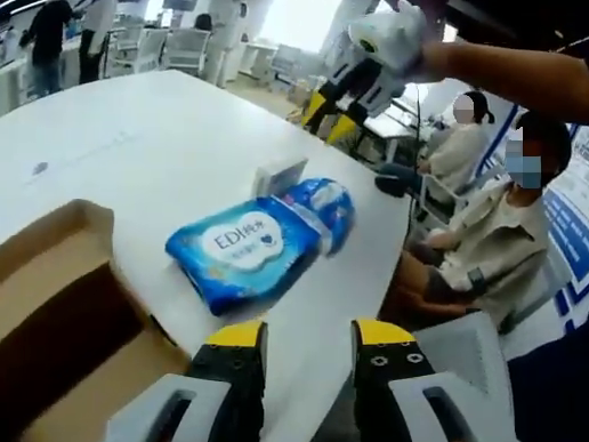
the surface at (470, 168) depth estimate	129.5 centimeters.
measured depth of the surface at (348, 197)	39.3 centimeters.
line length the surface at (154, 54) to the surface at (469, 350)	286.7 centimeters.
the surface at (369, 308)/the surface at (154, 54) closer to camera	The surface at (369, 308).
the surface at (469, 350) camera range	15.8 centimeters.
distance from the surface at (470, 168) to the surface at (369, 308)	154.5 centimeters.
